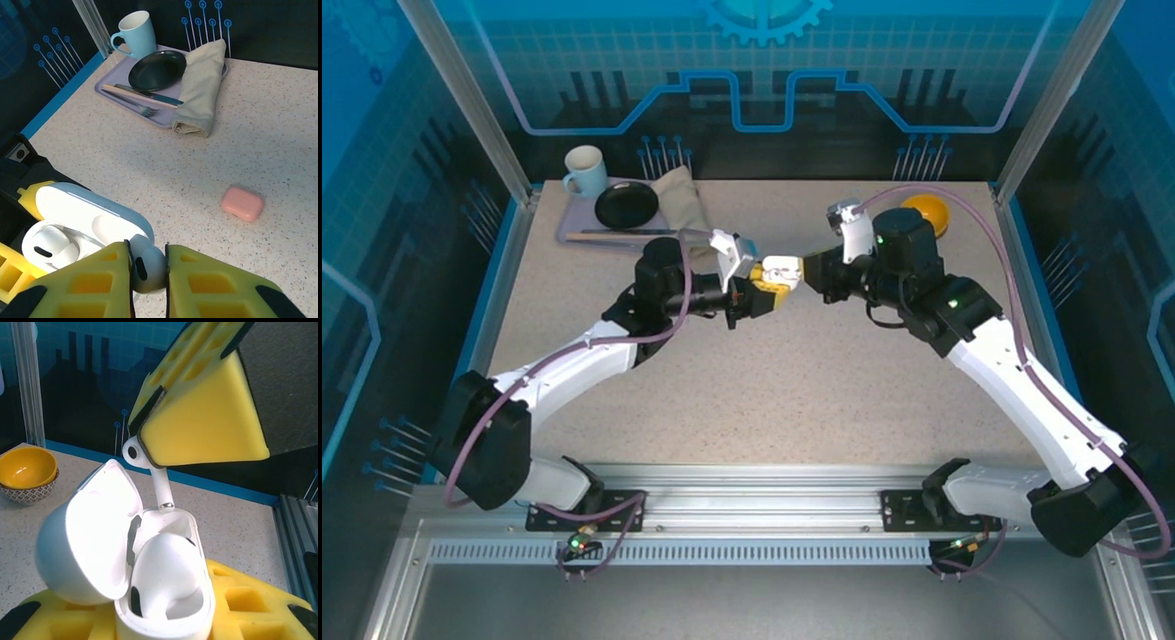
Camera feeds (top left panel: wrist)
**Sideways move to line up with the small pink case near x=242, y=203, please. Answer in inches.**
right by 5.7 inches

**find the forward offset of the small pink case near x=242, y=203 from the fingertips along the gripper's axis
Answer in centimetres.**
25.7 centimetres

